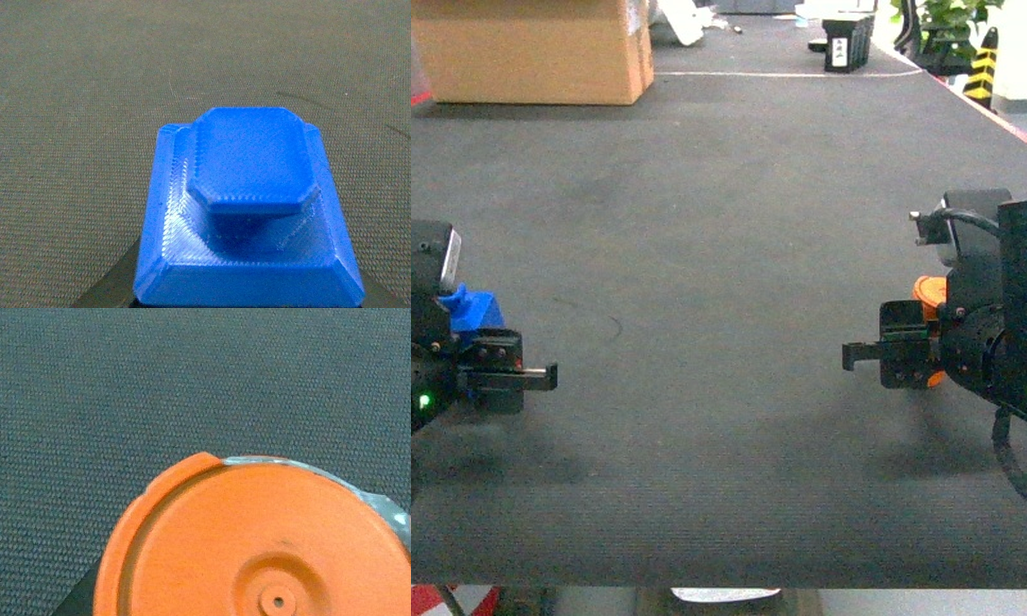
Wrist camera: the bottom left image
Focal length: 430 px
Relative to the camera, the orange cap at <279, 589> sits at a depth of 2.5in.
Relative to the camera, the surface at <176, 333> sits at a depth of 7.6in.
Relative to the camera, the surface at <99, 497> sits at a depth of 5.7in.
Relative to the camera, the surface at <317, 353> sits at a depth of 7.6in.
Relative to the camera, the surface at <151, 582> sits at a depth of 2.5in.
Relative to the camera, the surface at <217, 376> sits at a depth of 7.1in.
